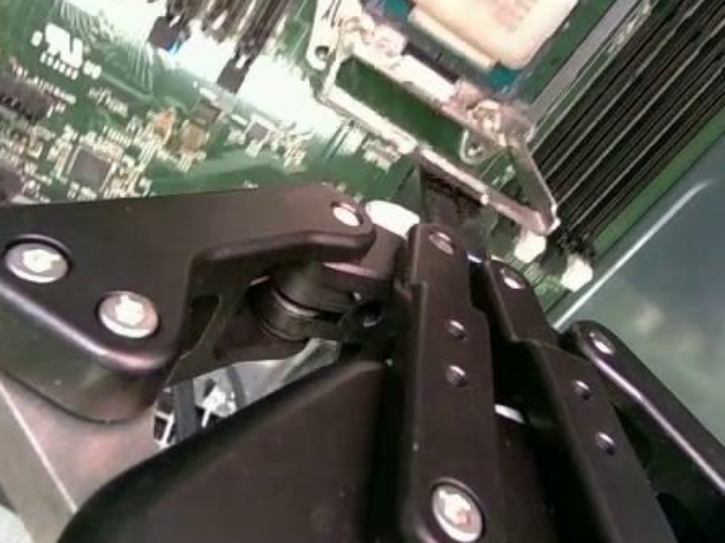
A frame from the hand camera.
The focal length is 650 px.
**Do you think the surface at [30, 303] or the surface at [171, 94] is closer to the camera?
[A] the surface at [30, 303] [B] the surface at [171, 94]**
[A] the surface at [30, 303]

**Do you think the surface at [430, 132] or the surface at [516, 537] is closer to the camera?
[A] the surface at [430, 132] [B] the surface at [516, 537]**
[B] the surface at [516, 537]

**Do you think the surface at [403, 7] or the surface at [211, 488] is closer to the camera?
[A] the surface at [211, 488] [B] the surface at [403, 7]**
[A] the surface at [211, 488]

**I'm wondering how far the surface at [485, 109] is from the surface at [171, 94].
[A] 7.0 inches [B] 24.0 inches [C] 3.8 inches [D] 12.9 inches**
[C] 3.8 inches

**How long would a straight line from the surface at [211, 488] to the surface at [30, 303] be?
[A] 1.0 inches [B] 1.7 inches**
[A] 1.0 inches

